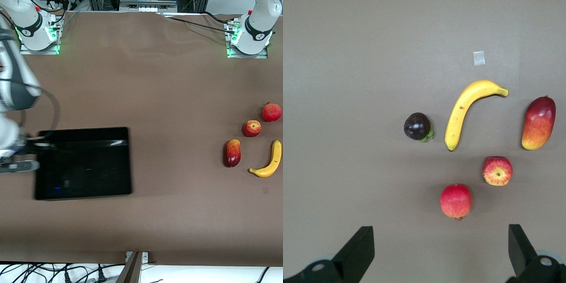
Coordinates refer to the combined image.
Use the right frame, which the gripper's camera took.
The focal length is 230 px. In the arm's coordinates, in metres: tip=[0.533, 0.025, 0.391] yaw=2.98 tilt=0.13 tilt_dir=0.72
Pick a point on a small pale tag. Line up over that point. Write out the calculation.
Small pale tag: at (479, 58)
Going straight down, the gripper lands at: (465, 139)
Gap right in the picture: about 0.034 m
Gap up in the picture: about 0.186 m
Picture right, in the arm's axes = (cos(yaw), sin(yaw)) = (cos(2.98), sin(2.98)) = (-0.987, 0.161)
Picture up, in the arm's axes = (-sin(yaw), cos(yaw)) = (-0.161, -0.987)
Move = gap right * picture right + gap up * picture up = 0.034 * (-0.987, 0.161) + 0.186 * (-0.161, -0.987) = (-0.064, -0.178) m
Goal = tip + move = (0.533, 0.025) + (-0.064, -0.178) = (0.469, -0.153) m
Distance to move = sqrt((-0.064)^2 + (-0.178)^2) = 0.189 m
Lined up already (within 0.02 m)? 0.189 >= 0.02, so no
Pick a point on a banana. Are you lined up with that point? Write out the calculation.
Banana: at (465, 108)
Going straight down, the gripper lands at: (465, 139)
Gap right in the picture: about 0.001 m
Gap up in the picture: about 0.073 m
Picture right, in the arm's axes = (cos(yaw), sin(yaw)) = (cos(2.98), sin(2.98)) = (-0.987, 0.161)
Picture up, in the arm's axes = (-sin(yaw), cos(yaw)) = (-0.161, -0.987)
Move = gap right * picture right + gap up * picture up = 0.001 * (-0.987, 0.161) + 0.073 * (-0.161, -0.987) = (-0.013, -0.072) m
Goal = tip + move = (0.533, 0.025) + (-0.013, -0.072) = (0.520, -0.047) m
Distance to move = sqrt((-0.013)^2 + (-0.072)^2) = 0.073 m
Lined up (within 0.02 m)? 0.073 >= 0.02, so no
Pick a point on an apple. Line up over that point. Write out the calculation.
Apple: at (497, 171)
Going straight down, the gripper lands at: (465, 139)
Gap right in the picture: about 0.070 m
Gap up in the picture: about -0.063 m
Picture right, in the arm's axes = (cos(yaw), sin(yaw)) = (cos(2.98), sin(2.98)) = (-0.987, 0.161)
Picture up, in the arm's axes = (-sin(yaw), cos(yaw)) = (-0.161, -0.987)
Move = gap right * picture right + gap up * picture up = 0.070 * (-0.987, 0.161) + (-0.063) * (-0.161, -0.987) = (-0.059, 0.073) m
Goal = tip + move = (0.533, 0.025) + (-0.059, 0.073) = (0.474, 0.098) m
Distance to move = sqrt((-0.059)^2 + 0.073^2) = 0.094 m
Lined up already (within 0.02 m)? 0.094 >= 0.02, so no
